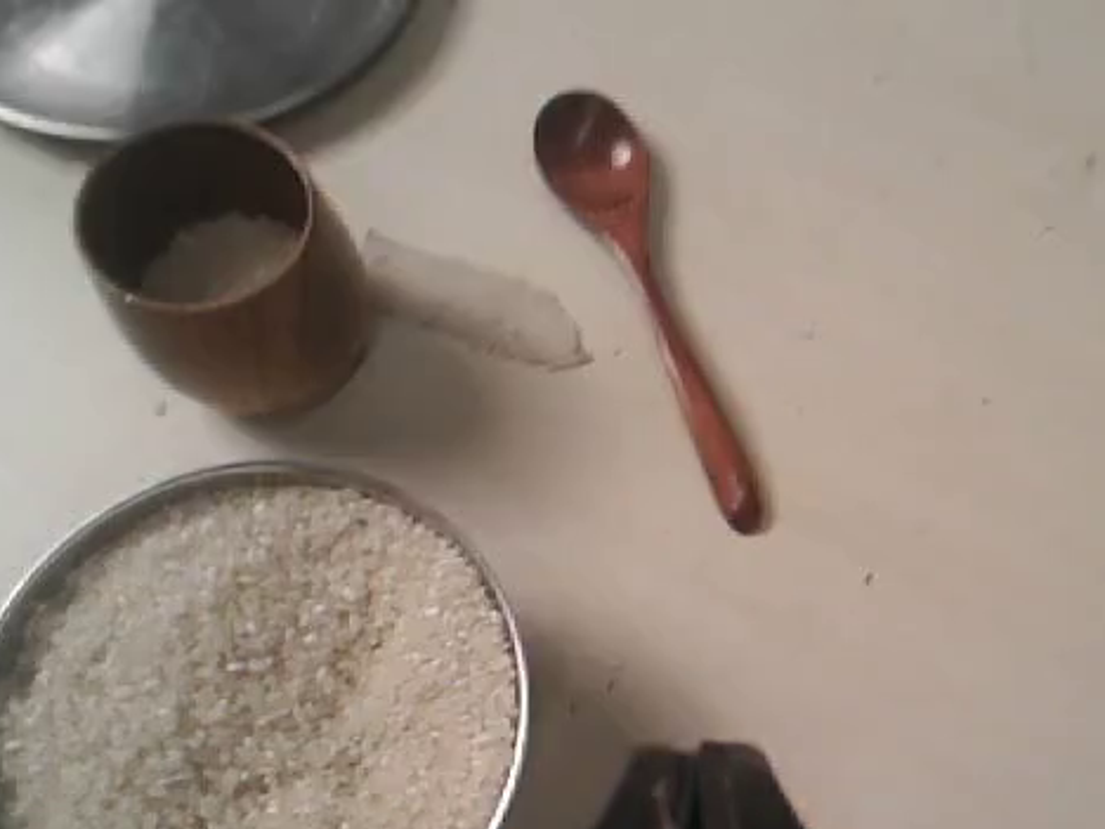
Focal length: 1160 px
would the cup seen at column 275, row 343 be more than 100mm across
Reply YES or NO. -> NO.
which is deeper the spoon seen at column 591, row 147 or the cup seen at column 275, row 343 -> The spoon.
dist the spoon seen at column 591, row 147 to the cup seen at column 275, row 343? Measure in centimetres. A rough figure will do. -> About 15cm.
